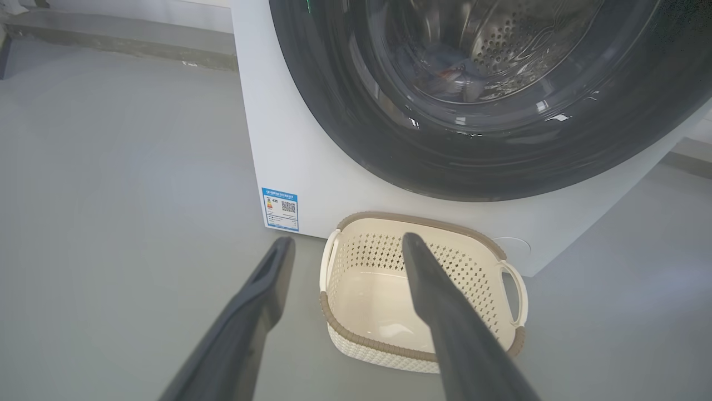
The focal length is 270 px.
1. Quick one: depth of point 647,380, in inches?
17.0
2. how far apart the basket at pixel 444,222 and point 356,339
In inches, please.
9.7
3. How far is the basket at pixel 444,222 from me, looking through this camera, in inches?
18.2
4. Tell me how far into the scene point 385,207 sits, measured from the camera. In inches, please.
18.2
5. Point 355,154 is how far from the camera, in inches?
14.1
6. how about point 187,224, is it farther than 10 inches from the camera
yep
